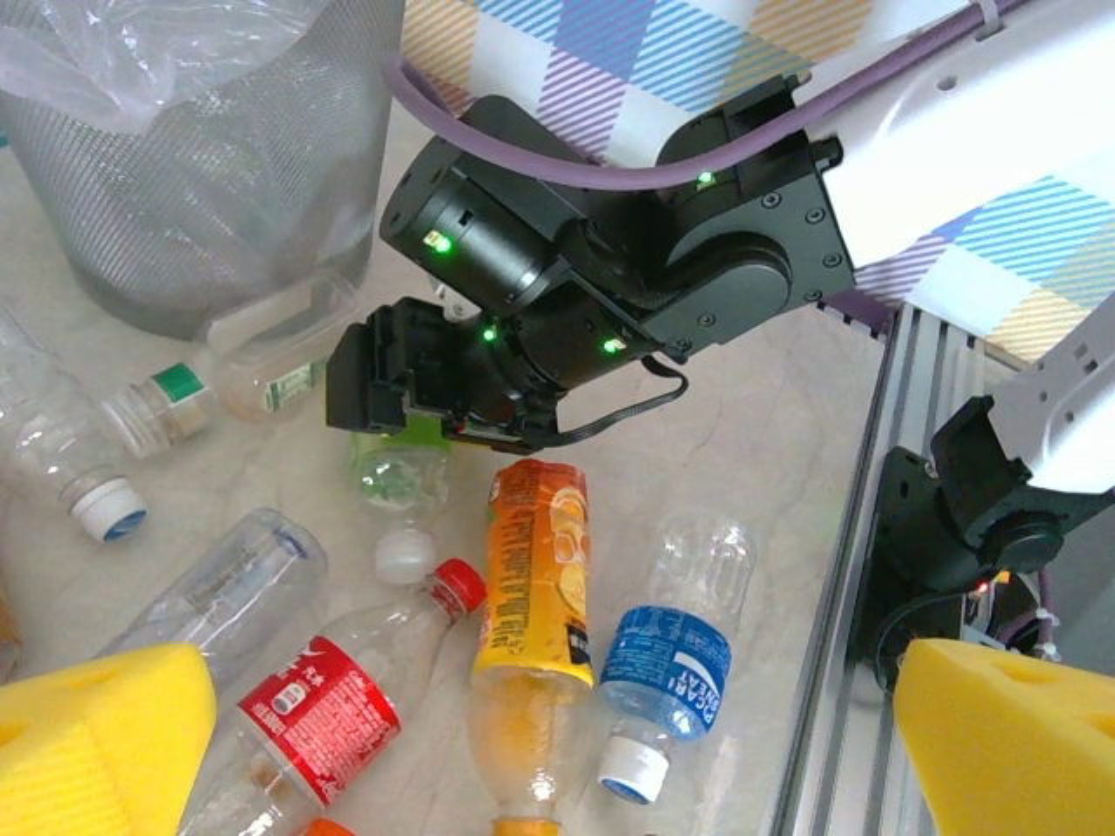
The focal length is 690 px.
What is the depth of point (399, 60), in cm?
22.7
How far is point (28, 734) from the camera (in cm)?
6.6
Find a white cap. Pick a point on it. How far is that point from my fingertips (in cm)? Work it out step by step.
Where the fingertips would meet: pixel (553, 679), depth ≈ 9.3 cm
White cap: pixel (633, 767), depth ≈ 33.1 cm
Ahead = object depth − fingertip depth = 33.1 − 9.3 = 23.8 cm
Right of the fingertips ≈ 4.1 cm
Down from the fingertips ≈ 13.4 cm
Distance = √(ahead² + right² + down²) = √(23.8² + 4.1² + 13.4²) = 27.6 cm
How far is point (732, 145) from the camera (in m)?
0.230
